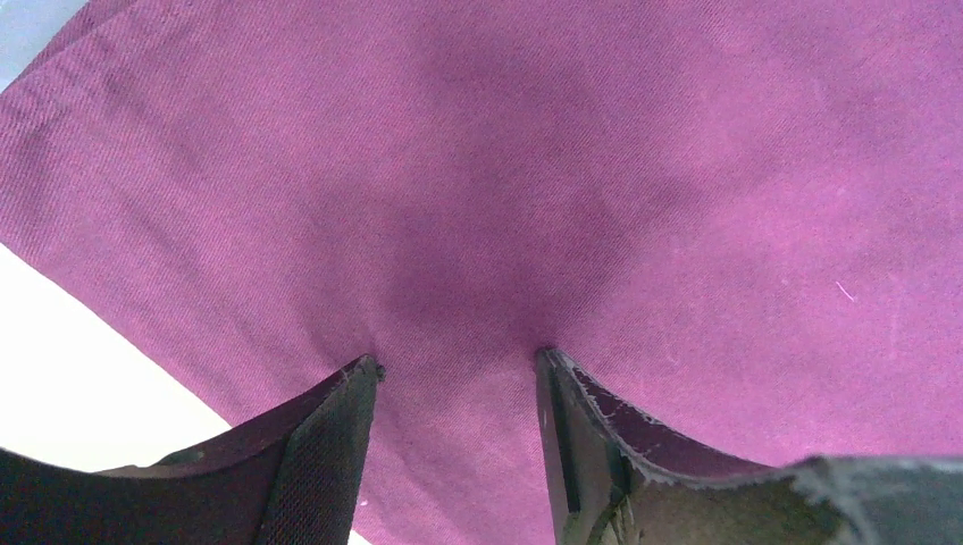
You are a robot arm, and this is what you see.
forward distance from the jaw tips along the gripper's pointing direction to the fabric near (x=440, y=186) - 3 centimetres
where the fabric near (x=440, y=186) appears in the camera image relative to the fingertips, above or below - above
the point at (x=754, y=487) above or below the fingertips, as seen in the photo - below
